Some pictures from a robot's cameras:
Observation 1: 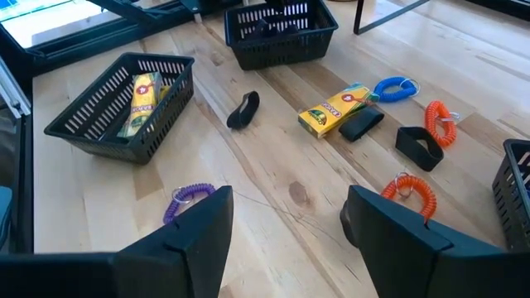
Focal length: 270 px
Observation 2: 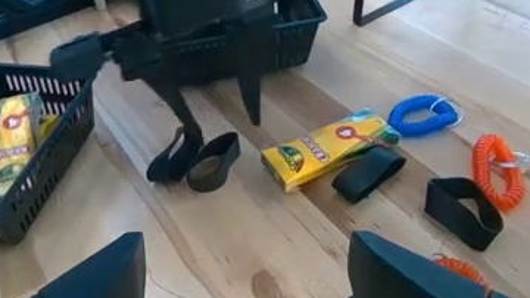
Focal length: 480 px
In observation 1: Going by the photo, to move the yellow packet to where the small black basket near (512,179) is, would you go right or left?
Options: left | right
right
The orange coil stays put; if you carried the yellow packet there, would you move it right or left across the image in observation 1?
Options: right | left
right
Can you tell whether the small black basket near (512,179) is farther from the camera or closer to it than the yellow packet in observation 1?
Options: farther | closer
closer
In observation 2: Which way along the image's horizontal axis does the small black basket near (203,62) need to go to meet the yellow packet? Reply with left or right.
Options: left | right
right
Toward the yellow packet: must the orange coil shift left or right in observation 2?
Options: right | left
left
